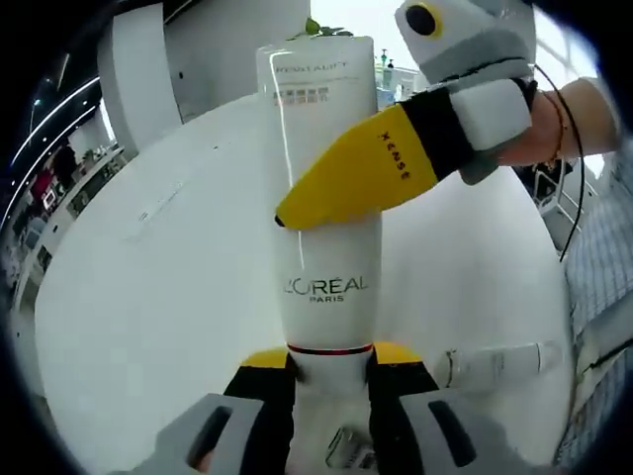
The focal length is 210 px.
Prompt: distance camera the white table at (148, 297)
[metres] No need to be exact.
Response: Maybe 0.14 m.

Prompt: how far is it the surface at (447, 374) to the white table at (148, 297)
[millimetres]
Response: roughly 257 mm

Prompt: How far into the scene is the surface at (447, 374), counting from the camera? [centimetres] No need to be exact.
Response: 10 cm or so.

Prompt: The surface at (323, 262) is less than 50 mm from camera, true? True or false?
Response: False

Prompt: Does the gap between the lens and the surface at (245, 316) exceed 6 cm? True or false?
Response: True

